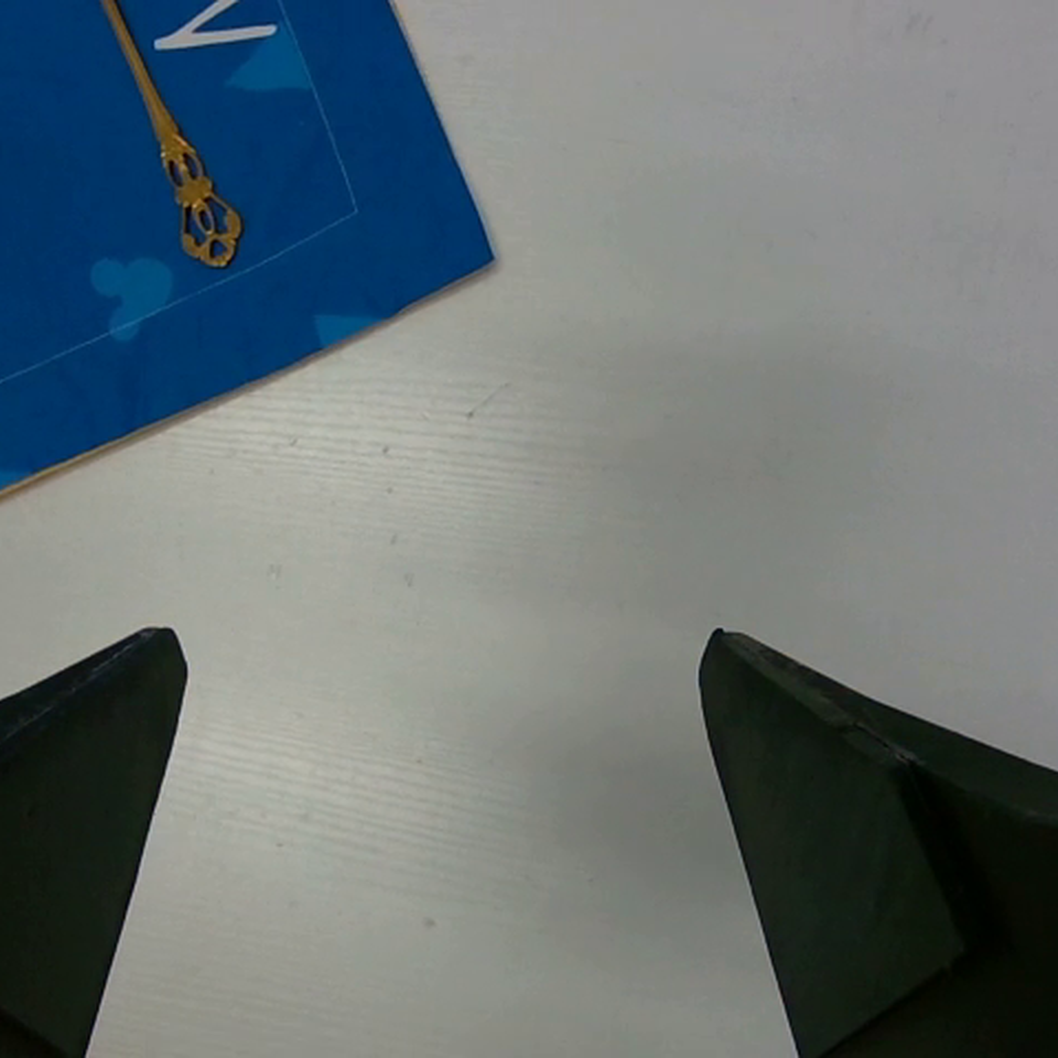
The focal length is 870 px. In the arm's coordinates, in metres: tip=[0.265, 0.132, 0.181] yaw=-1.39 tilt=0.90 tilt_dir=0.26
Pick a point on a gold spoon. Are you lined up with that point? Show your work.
Gold spoon: at (210, 225)
Spot straight below the gripper: (490, 602)
Offset right in the picture ≈ -0.111 m
Offset up in the picture ≈ 0.150 m
Picture right, in the arm's axes = (cos(yaw), sin(yaw)) = (cos(-1.39), sin(-1.39)) = (0.180, -0.984)
Picture up, in the arm's axes = (-sin(yaw), cos(yaw)) = (0.984, 0.180)
Move = offset right * picture right + offset up * picture up = -0.111 * (0.180, -0.984) + 0.150 * (0.984, 0.180) = (0.128, 0.136) m
New position = tip + move = (0.265, 0.132) + (0.128, 0.136) = (0.393, 0.268) m
Distance to move = sqrt(0.128^2 + 0.136^2) = 0.187 m
Lined up (within 0.02 m)? 0.187 >= 0.02, so no
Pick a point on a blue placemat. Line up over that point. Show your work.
Blue placemat: at (29, 320)
Spot straight below the gripper: (490, 602)
Offset right in the picture ≈ -0.185 m
Offset up in the picture ≈ 0.114 m
Picture right, in the arm's axes = (cos(yaw), sin(yaw)) = (cos(-1.39), sin(-1.39)) = (0.180, -0.984)
Picture up, in the arm's axes = (-sin(yaw), cos(yaw)) = (0.984, 0.180)
Move = offset right * picture right + offset up * picture up = -0.185 * (0.180, -0.984) + 0.114 * (0.984, 0.180) = (0.079, 0.203) m
New position = tip + move = (0.265, 0.132) + (0.079, 0.203) = (0.344, 0.335) m
Distance to move = sqrt(0.079^2 + 0.203^2) = 0.218 m
Lined up to begin with (within 0.02 m)? 0.218 >= 0.02, so no
